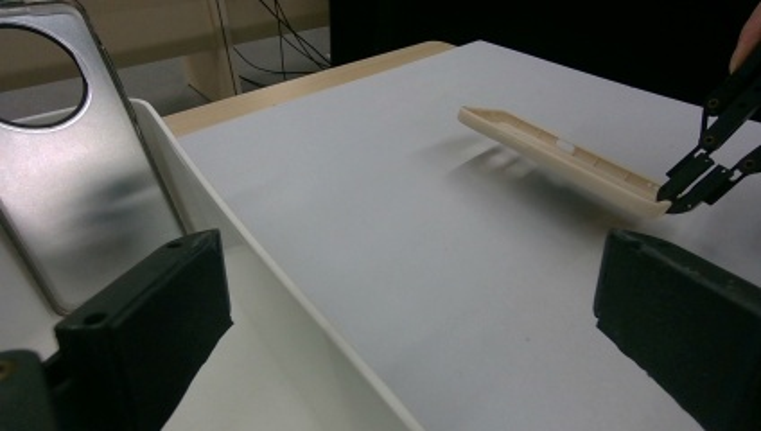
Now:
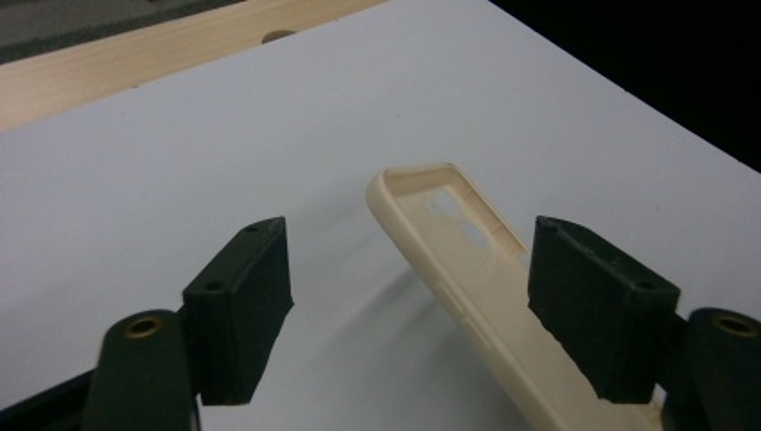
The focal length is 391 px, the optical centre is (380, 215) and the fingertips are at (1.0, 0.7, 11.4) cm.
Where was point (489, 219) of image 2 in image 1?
[533, 131]
